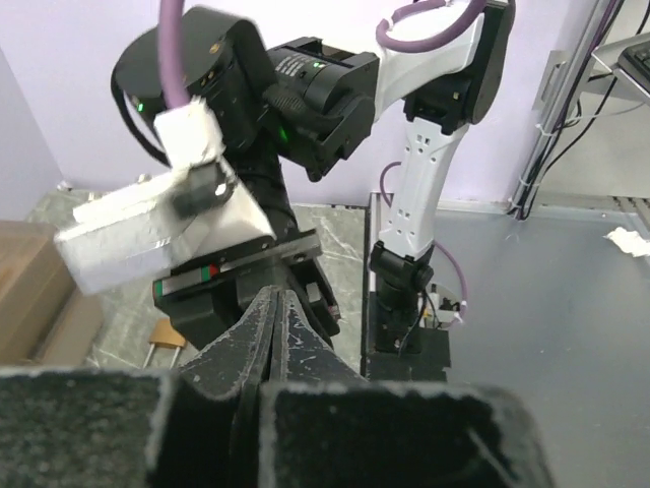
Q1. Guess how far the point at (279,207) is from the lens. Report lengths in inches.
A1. Maybe 9.4 inches.

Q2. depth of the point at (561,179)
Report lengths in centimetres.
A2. Close to 104.4 centimetres.

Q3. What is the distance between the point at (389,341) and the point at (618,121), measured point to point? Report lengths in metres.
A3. Around 0.717 metres, point to point.

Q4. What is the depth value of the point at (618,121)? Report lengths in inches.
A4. Its depth is about 37.7 inches.

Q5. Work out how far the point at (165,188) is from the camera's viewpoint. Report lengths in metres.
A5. It's about 0.137 metres away.

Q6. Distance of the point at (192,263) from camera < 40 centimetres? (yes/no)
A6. Yes.

